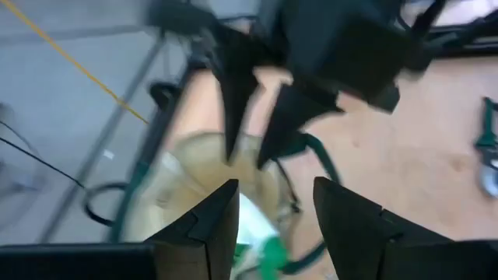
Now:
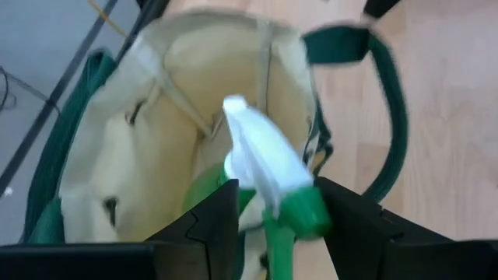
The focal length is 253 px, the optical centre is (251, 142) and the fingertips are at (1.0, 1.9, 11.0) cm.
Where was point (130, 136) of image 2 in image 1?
[162, 215]
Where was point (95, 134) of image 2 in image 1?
[138, 217]
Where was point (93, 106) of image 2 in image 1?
[136, 199]
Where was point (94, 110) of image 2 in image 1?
[137, 202]
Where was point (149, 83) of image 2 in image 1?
[173, 179]
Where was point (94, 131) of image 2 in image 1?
[138, 215]
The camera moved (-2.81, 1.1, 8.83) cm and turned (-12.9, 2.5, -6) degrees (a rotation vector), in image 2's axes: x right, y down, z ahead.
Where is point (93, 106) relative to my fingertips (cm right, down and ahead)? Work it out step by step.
In image 1: (136, 199)
Lens distortion: small
With the camera's turn undone = (136, 199) rotated by (12.9, -2.5, 6) degrees = (122, 129)
Parallax in x = 122 − 93 = 29 px
Pixels from centre = 122 − 251 = -129 px
Depth = (focal length × move right − pixels from centre × move ahead) ÷ parallax = (253 × (-2.81) − (-129) × 8.83) ÷ 29 = (-710.93 − (-1139.07)) ÷ 29 = 428.14 ÷ 29 = 14.8 cm
Right of the camera = (x − centre x) × depth ÷ focal length = (93 − 251) × 14.8 ÷ 253 = -9.2 cm
Down from the camera = (y − centre y) × depth ÷ focal length = (106 − 142) × 14.8 ÷ 253 = -2.1 cm
Offset = (right, down, depth) − fingertips = (-9.2, -2.1, 14.8) − (1.0, 1.9, 11.0) = (-10.2, -4.0, 3.8) cm
If I closed now, would that point be between the fingertips? no
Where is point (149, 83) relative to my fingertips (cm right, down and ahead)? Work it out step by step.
In image 1: (173, 179)
Lens distortion: small
With the camera's turn undone = (173, 179) rotated by (12.9, -2.5, 6) degrees = (161, 113)
Parallax in y = 113 − 83 = 30 px
Pixels from centre = 113 − 142 = -29 px
Depth = (focal length × move down − pixels from centre × move ahead) ÷ parallax = (253 × 1.1 − (-29) × 8.83) ÷ 30 = (278.3 − (-256.07)) ÷ 30 = 534.37 ÷ 30 = 17.8 cm
Right of the camera = (x − centre x) × depth ÷ focal length = (149 − 251) × 17.8 ÷ 253 = -7.2 cm
Down from the camera = (y − centre y) × depth ÷ focal length = (83 − 142) × 17.8 ÷ 253 = -4.2 cm
Offset = (right, down, depth) − fingertips = (-7.2, -4.2, 17.8) − (1.0, 1.9, 11.0) = (-8.2, -6.1, 6.8) cm
If I closed now, would that point be between the fingertips? no
